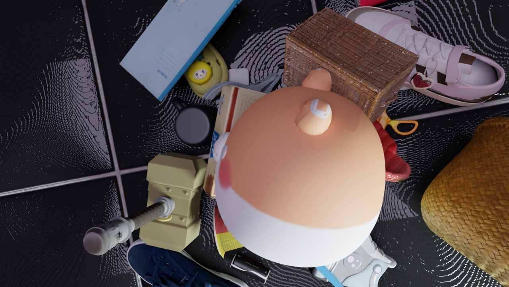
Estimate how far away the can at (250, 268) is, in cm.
77.6
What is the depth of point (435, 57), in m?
0.565
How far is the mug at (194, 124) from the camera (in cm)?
74.7
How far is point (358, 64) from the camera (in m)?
0.570
